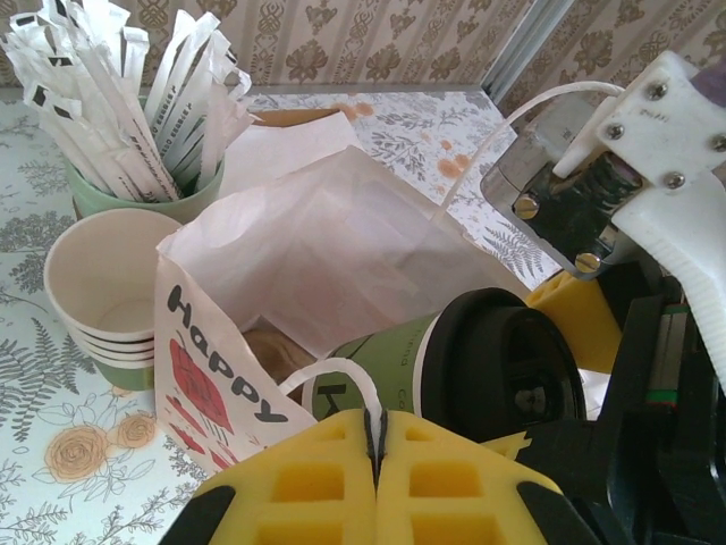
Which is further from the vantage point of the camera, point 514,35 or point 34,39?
point 514,35

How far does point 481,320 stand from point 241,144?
0.41 m

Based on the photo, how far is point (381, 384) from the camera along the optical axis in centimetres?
17.7

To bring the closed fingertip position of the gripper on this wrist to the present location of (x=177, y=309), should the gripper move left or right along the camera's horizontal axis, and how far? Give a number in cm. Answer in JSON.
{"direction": "left", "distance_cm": 7.6}

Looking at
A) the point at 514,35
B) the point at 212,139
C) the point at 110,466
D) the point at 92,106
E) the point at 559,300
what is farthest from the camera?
the point at 514,35

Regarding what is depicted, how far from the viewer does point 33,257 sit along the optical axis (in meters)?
0.40

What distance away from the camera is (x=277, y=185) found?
20.6 cm

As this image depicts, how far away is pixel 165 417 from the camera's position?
320 millimetres

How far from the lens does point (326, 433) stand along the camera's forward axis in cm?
8.1

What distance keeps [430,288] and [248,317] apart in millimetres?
175

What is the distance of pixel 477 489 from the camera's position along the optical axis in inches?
2.61

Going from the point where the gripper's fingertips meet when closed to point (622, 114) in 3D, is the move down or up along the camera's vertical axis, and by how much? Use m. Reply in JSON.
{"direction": "up", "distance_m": 0.066}

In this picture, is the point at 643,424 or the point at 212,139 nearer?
the point at 643,424

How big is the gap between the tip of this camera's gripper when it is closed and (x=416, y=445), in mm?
21

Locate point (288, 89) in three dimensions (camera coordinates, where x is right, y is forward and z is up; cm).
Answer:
(-11.6, 65.4, 27.3)

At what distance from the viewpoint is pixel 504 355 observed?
0.15 metres

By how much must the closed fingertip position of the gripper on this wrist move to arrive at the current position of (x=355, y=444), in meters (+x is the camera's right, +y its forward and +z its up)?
(-0.004, -0.017, 0.005)

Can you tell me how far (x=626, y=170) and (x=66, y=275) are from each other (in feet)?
0.96

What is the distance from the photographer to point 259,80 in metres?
0.64

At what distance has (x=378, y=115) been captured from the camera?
2.260 feet

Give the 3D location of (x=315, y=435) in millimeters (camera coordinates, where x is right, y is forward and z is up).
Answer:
(-9, 80, -29)

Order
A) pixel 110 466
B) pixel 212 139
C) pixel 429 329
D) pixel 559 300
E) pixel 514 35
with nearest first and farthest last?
pixel 429 329 < pixel 559 300 < pixel 212 139 < pixel 110 466 < pixel 514 35

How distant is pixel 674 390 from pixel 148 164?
267mm

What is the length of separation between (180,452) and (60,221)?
0.25m

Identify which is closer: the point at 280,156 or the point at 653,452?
the point at 653,452

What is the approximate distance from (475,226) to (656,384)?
0.55m

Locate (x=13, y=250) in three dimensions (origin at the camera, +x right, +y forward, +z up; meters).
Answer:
(-0.316, 0.391, 0.020)
